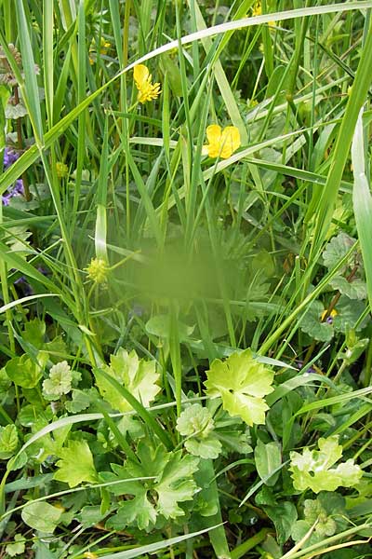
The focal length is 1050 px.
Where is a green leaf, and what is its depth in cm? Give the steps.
Location: (158, 486)
Edges: (107, 522), (193, 456)
Apparent size = sqrt((193 - 107)**2 + (522 - 456)**2) = 108 px
Real size ~ 6.4 cm
Distance from the camera = focal length * real size / apparent size = 1050 * 6.4 / 108 = 62.2 cm
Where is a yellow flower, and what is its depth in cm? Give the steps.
Location: (145, 84)
Edges: (138, 64), (151, 100)
Apparent size = sqrt((151 - 138)**2 + (100 - 64)**2) = 38 px
Real size ~ 2.6 cm
Distance from the camera = focal length * real size / apparent size = 1050 * 2.6 / 38 = 71.8 cm
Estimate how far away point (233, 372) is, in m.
0.632
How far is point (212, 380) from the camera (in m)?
0.631
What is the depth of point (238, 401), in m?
0.628
